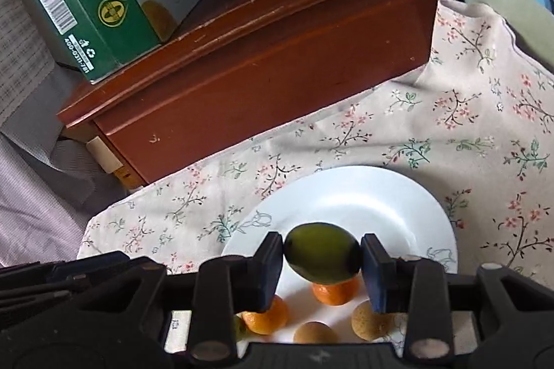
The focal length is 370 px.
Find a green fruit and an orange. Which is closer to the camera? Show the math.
Green fruit: pixel (320, 252), depth ≈ 13.6 cm
Orange: pixel (267, 321), depth ≈ 24.7 cm
Depths: 13.6 < 24.7
Closer: green fruit
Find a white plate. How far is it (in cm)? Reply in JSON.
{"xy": [381, 202], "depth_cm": 31.1}
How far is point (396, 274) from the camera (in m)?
0.099
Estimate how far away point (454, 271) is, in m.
0.234
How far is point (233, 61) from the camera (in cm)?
37.3
